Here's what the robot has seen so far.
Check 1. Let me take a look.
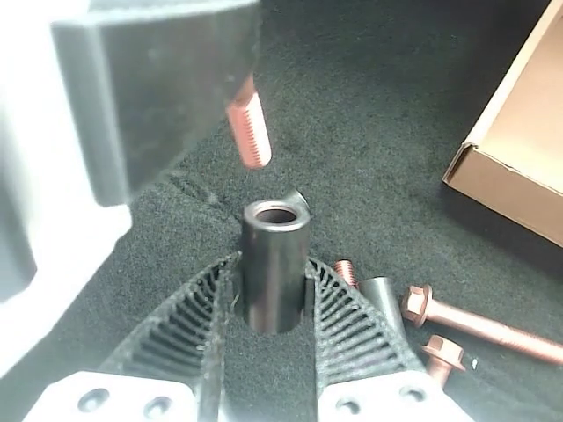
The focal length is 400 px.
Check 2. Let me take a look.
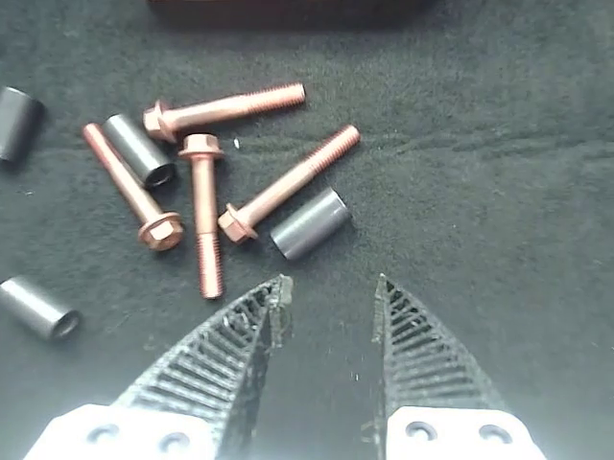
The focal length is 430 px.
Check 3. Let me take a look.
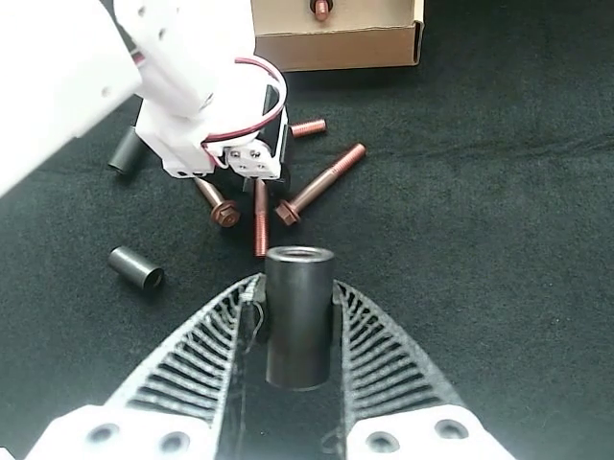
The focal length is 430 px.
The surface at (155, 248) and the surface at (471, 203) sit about 22.3 cm from each other.
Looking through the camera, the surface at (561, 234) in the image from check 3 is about 26.1 cm away.
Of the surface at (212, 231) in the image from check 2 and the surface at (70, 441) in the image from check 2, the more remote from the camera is the surface at (212, 231) in the image from check 2.
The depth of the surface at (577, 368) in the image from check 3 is 23.3 cm.
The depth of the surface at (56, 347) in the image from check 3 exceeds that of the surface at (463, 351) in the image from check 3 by 6.2 cm.
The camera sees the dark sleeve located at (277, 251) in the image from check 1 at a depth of 10.8 cm.
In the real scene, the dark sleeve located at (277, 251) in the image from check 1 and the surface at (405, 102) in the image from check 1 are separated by 18.7 cm, point to point.
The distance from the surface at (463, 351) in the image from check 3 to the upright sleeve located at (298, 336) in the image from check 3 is 16.5 cm.
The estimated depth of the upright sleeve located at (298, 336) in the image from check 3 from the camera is 11.9 cm.
